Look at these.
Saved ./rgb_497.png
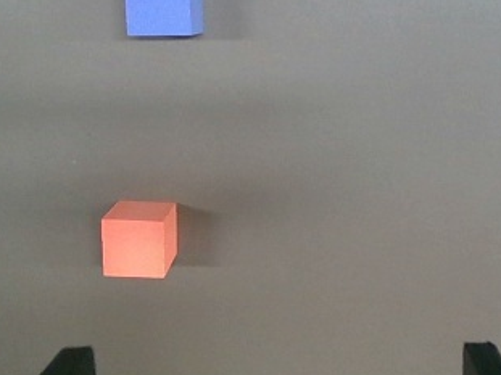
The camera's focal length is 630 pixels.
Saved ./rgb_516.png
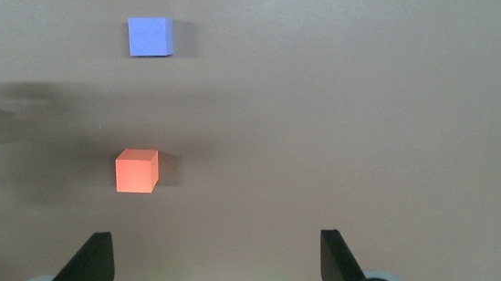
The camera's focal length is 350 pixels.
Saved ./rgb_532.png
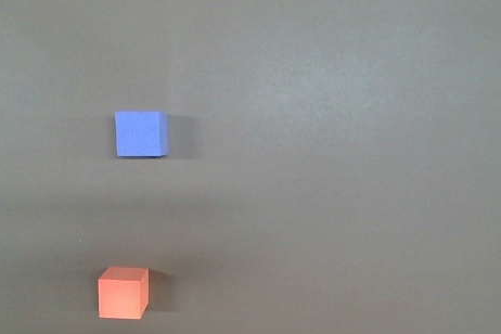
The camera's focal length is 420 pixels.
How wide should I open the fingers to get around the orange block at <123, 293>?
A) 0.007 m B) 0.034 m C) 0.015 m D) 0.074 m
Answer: D)
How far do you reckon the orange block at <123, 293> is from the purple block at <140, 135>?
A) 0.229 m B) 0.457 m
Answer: A)
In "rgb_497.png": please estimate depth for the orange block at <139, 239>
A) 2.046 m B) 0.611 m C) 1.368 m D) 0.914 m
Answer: B)
